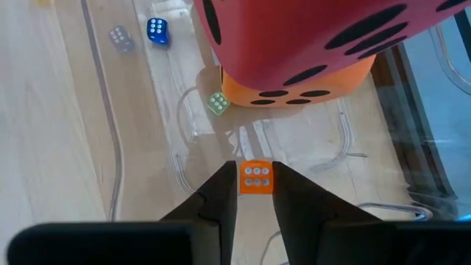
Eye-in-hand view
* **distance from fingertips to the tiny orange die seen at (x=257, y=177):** 1 centimetre
